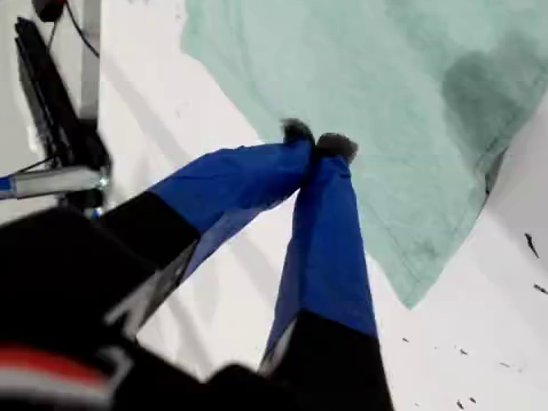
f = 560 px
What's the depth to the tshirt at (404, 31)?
Roughly 25.1 cm.

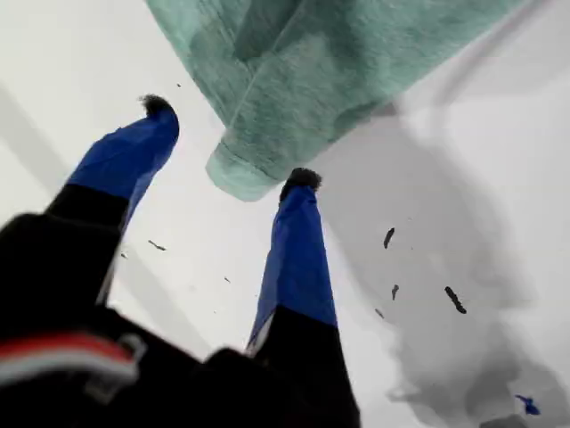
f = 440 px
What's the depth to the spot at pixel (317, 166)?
Roughly 17.8 cm.

